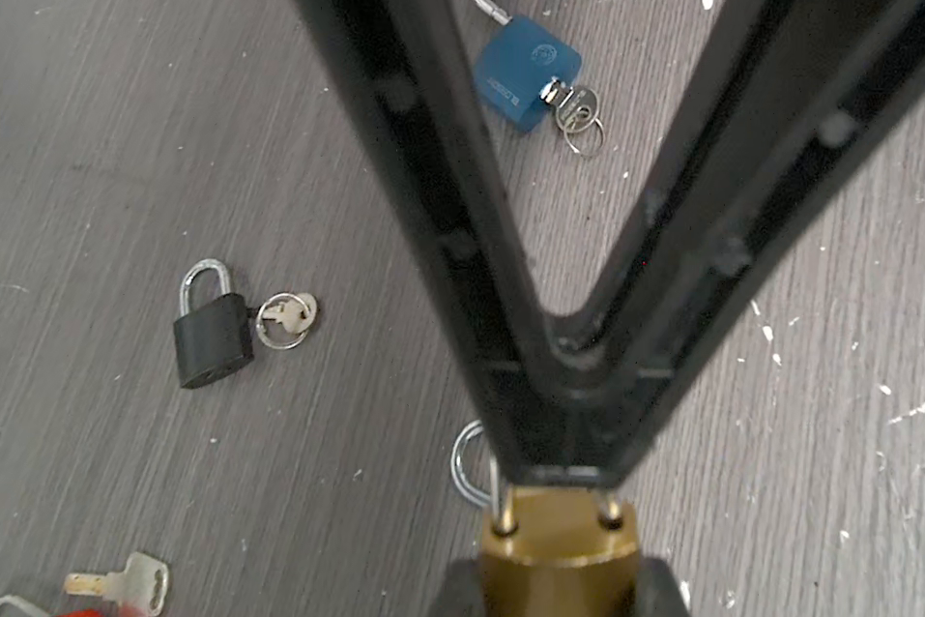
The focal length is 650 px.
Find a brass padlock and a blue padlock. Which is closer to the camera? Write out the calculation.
Brass padlock: at (558, 549), depth ≈ 8.6 cm
Blue padlock: at (525, 66), depth ≈ 26.7 cm
Depths: 8.6 < 26.7
Answer: brass padlock
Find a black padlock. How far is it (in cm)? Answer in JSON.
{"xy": [216, 327], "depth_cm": 27.5}
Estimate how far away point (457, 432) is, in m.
0.244
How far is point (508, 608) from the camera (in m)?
0.087
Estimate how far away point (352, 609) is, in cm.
23.6
